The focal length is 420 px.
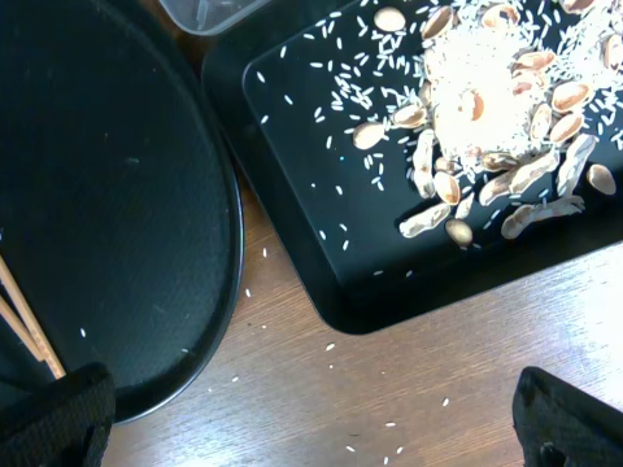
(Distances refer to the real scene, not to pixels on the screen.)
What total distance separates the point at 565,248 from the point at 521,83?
98 millimetres

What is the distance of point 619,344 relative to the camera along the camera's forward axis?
0.272 meters

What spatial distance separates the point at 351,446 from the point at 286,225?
18.9cm

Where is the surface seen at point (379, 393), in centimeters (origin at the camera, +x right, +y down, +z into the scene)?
(5.0, 11.9, 31.1)

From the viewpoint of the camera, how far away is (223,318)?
298 mm

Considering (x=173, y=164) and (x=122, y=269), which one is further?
(x=122, y=269)

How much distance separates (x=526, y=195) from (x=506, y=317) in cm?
8.3

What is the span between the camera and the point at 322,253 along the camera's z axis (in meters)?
0.285

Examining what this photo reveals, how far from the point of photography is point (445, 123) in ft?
0.811

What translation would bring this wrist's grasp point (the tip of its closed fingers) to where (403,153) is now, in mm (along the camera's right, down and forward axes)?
(57, -84, 165)

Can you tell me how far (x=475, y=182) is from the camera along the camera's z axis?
0.256 meters

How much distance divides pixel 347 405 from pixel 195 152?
0.215 metres

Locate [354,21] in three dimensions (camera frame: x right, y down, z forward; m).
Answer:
(0.025, -0.124, 0.245)

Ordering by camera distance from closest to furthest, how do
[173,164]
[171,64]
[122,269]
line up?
[171,64]
[173,164]
[122,269]

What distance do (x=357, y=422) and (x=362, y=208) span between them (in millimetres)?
168

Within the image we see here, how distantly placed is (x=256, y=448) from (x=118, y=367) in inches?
5.12

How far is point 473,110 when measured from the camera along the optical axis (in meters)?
0.244

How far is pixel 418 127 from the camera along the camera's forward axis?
254 millimetres

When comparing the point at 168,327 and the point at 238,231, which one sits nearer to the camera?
the point at 238,231

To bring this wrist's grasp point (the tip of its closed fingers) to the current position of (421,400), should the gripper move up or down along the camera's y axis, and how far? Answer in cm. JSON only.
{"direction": "down", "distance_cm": 8.7}

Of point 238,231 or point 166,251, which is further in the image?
point 166,251

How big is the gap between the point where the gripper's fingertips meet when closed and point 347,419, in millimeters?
253

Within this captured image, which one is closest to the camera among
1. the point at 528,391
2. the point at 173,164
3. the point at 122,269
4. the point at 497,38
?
the point at 528,391

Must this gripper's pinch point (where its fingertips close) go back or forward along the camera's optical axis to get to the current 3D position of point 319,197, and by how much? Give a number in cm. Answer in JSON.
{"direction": "forward", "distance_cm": 18.1}

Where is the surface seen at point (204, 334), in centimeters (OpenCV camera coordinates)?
(-8.0, 7.5, 31.5)

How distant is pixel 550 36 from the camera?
23.0cm

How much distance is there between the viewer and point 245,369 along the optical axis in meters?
0.325
